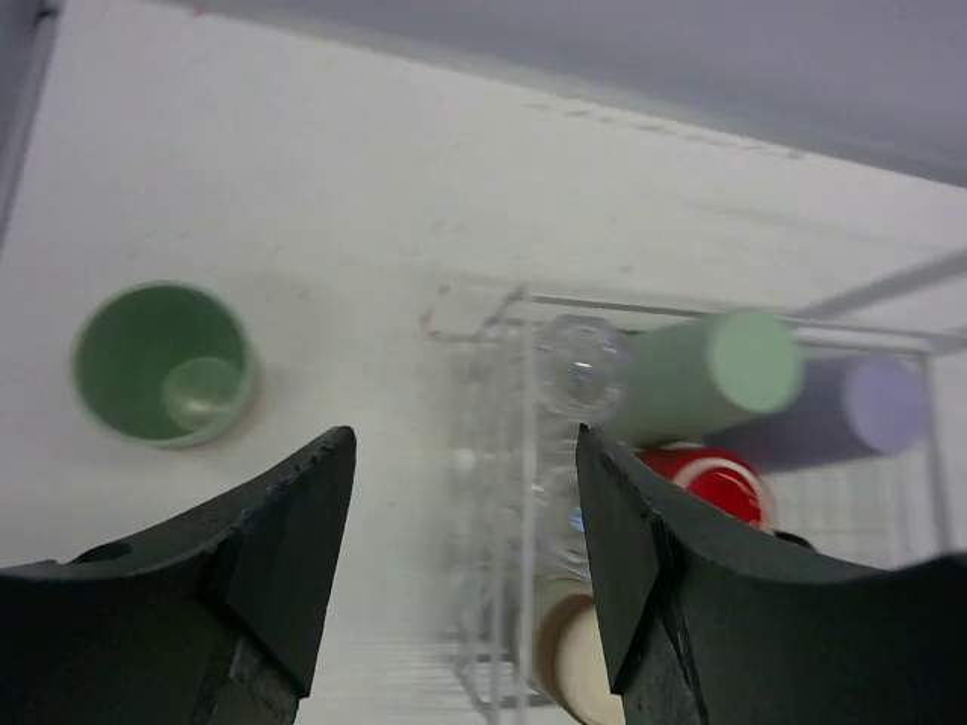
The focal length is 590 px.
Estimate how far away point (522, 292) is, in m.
0.469
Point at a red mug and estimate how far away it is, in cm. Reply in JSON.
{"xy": [713, 475], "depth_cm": 35.0}
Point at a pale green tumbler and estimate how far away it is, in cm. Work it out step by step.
Location: (710, 373)
Opposite edges: (684, 323), (713, 431)
Size in the image = √((713 − 684)² + (431 − 323)²) = 112 px
True size ≈ 6.6 cm
Depth = focal length × true size / size in the image = 590 × 6.6 / 112 = 34.8 cm
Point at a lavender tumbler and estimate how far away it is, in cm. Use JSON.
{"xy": [861, 407], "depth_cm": 33.6}
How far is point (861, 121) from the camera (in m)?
0.581
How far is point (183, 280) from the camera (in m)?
0.411
